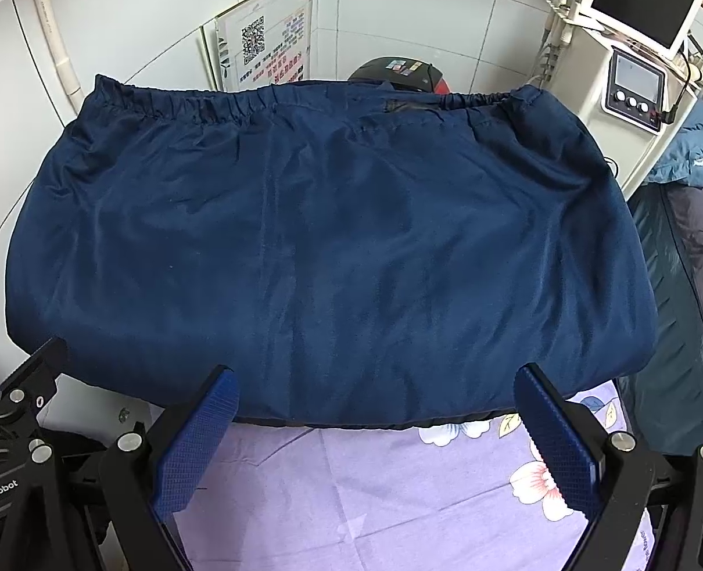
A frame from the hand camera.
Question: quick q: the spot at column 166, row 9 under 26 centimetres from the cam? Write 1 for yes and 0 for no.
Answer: 0

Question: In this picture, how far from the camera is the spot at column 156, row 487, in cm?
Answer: 6.3 centimetres.

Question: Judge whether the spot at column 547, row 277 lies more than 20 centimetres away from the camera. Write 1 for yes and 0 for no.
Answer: 1

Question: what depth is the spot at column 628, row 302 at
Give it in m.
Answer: Roughly 0.241 metres.

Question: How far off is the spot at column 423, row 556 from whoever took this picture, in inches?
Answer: Around 14.4 inches.

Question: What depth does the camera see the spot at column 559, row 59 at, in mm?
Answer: Estimated at 767 millimetres.

